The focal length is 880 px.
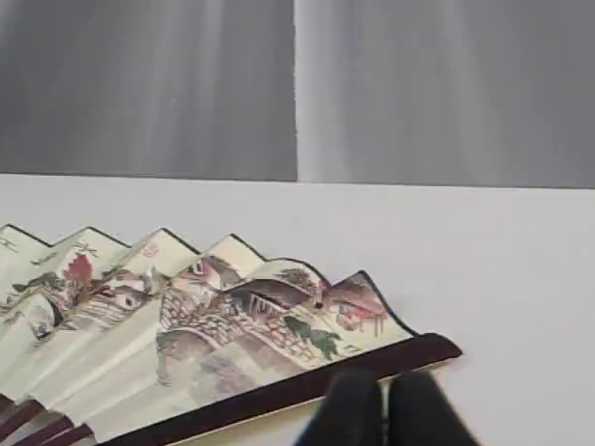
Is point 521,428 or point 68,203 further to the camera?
point 68,203

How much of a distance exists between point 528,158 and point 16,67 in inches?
32.52

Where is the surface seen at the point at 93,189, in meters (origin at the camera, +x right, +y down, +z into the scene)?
(-0.164, -0.027, 0.735)

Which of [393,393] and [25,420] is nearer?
[393,393]

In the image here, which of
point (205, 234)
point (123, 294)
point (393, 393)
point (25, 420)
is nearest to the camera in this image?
point (393, 393)

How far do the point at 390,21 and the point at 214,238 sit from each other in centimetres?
76.6

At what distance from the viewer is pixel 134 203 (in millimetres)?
709

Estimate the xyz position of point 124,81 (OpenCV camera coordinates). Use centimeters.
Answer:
(-27.1, -22.3, 142.6)

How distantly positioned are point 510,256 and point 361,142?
798mm

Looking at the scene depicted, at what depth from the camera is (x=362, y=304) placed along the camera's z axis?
53.6 cm

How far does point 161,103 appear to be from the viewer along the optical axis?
1425mm

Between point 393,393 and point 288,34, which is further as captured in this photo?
point 288,34

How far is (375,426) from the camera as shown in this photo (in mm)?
97

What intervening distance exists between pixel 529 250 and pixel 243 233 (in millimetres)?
210

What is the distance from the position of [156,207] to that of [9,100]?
0.87 meters

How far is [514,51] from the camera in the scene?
1314mm

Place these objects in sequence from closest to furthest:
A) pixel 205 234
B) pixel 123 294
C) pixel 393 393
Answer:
pixel 393 393, pixel 123 294, pixel 205 234

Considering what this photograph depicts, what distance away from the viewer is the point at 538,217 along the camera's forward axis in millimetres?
669

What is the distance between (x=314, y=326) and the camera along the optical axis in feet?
1.68

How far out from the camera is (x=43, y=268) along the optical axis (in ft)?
1.98

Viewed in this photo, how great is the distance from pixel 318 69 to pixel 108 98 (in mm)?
343

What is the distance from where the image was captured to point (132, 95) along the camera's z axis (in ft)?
4.70

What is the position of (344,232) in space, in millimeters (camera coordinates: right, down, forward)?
(35, 7, 653)
